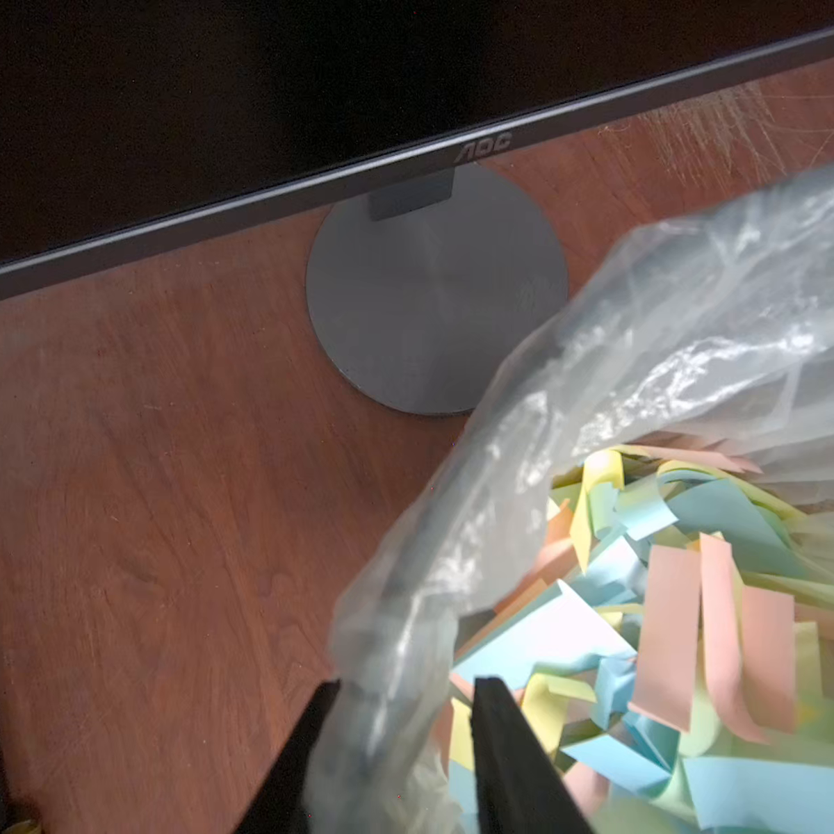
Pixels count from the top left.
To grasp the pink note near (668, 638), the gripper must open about 20 millimetres.
